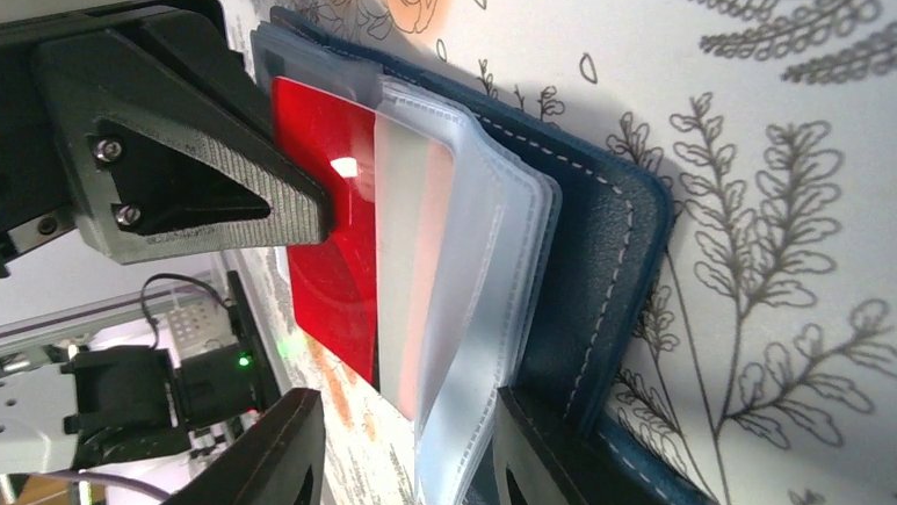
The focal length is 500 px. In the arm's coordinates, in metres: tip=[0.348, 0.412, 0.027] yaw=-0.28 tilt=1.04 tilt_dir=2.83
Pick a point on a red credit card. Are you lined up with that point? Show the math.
Red credit card: pixel (324, 125)
Going straight down, the gripper lands at: (465, 392)
Gap right in the image ~ -0.048 m
Gap up in the image ~ 0.047 m
Image right, in the arm's axes = (cos(yaw), sin(yaw)) = (cos(-0.28), sin(-0.28)) = (0.961, -0.276)
Image up, in the arm's axes = (-sin(yaw), cos(yaw)) = (0.276, 0.961)
Move = gap right * image right + gap up * image up = -0.048 * (0.961, -0.276) + 0.047 * (0.276, 0.961) = (-0.033, 0.058) m
Goal = tip + move = (0.348, 0.412) + (-0.033, 0.058) = (0.315, 0.470) m
Distance to move = sqrt((-0.033)**2 + 0.058**2) = 0.067 m
Lined up (within 0.02 m)? 0.067 >= 0.02, so no
